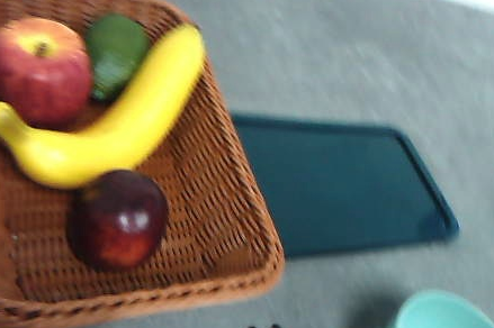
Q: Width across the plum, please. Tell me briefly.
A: I'd estimate 60 millimeters.
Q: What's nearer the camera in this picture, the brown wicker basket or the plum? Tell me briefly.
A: The plum.
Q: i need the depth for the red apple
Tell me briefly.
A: Close to 332 millimeters.
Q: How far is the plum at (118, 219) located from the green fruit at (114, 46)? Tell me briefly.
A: Straight line: 158 millimeters.
